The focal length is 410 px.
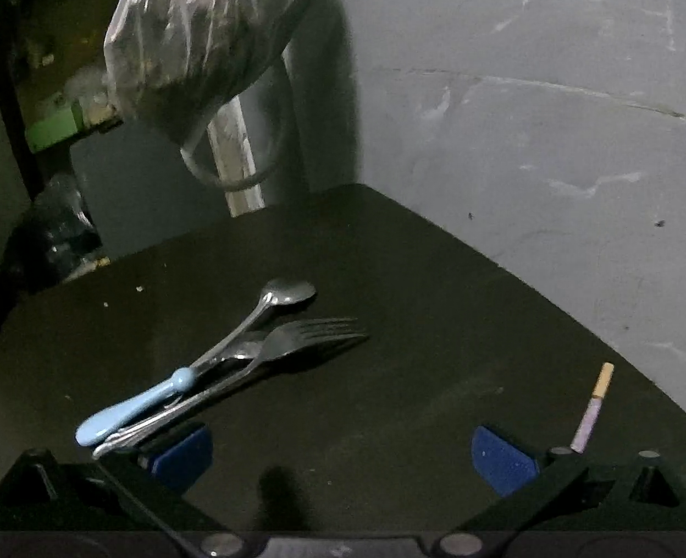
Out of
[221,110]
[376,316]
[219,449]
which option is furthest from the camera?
[221,110]

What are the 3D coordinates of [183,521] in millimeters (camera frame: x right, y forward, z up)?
(-28, 58, -41)

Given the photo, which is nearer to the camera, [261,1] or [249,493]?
[249,493]

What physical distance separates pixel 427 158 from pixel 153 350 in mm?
274

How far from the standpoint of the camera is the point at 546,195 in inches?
9.05

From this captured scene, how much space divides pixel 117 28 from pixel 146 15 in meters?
0.03

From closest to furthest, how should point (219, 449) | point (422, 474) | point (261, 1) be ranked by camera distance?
1. point (422, 474)
2. point (219, 449)
3. point (261, 1)

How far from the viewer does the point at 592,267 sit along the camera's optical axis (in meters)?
0.21

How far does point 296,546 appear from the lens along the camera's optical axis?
0.166 feet

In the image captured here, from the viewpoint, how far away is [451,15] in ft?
0.79

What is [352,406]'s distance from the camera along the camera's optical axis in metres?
0.20

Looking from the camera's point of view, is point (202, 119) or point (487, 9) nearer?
point (487, 9)

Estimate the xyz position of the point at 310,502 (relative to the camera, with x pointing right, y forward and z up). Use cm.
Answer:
(-1.4, 15.8, -9.6)

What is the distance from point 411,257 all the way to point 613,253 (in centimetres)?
16.4

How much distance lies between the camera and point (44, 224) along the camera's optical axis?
1.27m

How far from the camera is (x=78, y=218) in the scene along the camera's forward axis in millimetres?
1347

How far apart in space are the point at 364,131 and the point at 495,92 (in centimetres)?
22.2

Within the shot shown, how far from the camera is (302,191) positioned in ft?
2.34

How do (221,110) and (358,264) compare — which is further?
(221,110)

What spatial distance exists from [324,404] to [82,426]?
0.15 m

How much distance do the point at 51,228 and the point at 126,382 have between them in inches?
56.97

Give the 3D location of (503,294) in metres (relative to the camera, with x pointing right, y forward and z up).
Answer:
(0.110, 0.267, -0.009)

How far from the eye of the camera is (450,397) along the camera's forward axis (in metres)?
0.20
